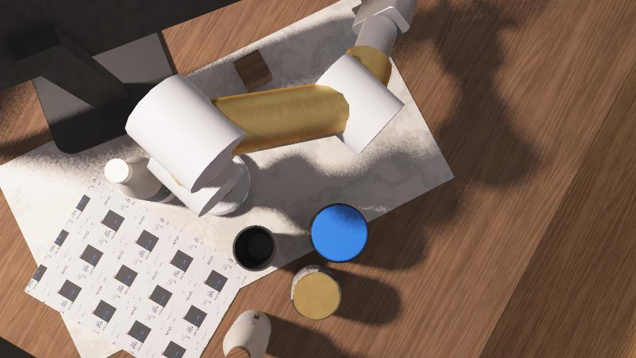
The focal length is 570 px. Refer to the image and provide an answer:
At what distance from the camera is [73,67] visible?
750mm

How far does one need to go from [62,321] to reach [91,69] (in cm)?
41.7

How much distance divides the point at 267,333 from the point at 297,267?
0.453 ft

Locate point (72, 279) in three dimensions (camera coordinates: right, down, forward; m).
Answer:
(-0.396, 0.162, 0.926)

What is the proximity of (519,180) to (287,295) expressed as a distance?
17.07 inches

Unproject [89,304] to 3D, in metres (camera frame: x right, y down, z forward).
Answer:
(-0.367, 0.201, 0.923)

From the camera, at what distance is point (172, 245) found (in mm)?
936

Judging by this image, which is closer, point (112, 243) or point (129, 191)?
point (129, 191)

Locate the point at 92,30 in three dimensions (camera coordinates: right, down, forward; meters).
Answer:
(-0.287, -0.189, 0.731)

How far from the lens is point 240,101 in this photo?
59.9 cm

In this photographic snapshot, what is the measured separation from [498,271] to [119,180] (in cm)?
61.4

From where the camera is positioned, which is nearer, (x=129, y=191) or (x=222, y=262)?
(x=129, y=191)

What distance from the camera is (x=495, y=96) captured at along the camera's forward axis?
977 millimetres

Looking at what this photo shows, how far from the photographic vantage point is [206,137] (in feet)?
1.821

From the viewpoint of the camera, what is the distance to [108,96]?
2.966ft

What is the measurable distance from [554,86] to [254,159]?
525 mm

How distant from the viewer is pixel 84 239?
0.932 meters

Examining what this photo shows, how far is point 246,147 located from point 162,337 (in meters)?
0.462

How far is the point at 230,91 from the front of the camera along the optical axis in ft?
3.152

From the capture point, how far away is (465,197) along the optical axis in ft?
3.152
